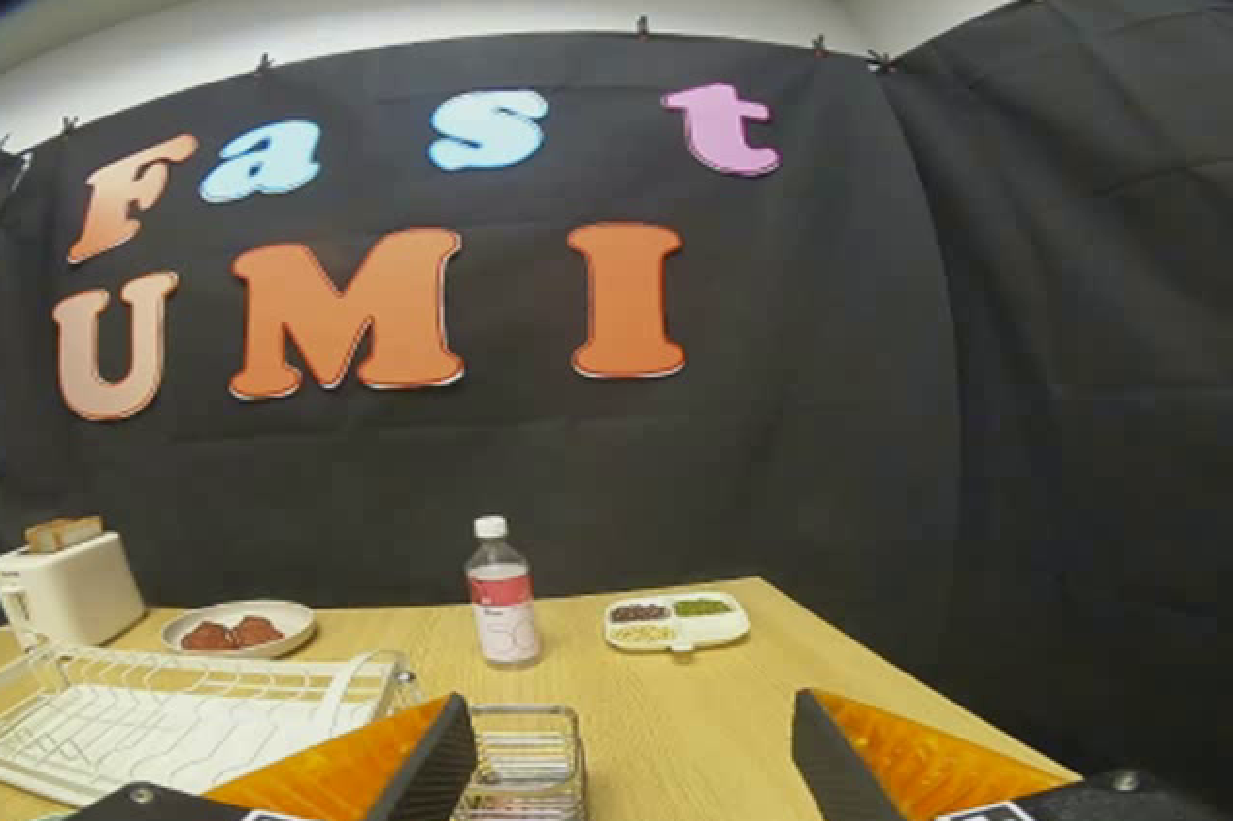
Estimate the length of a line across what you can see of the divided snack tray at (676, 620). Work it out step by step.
Actual size ≈ 15.6 cm
Edge pixels: (604, 629), (747, 617)
Size in pixels = sqrt((747 - 604)^2 + (629 - 617)^2) = 144 px
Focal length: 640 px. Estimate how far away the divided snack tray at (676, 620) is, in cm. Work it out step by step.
Distance = focal length * actual size / size in pixels = 640 * 15.6 / 144 = 69.3 cm
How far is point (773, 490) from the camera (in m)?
0.893
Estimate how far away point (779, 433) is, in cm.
88.7
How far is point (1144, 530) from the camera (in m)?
0.612
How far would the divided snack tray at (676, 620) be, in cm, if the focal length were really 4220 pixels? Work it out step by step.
Distance = focal length * actual size / size in pixels = 4220 * 15.6 / 144 = 457.2 cm
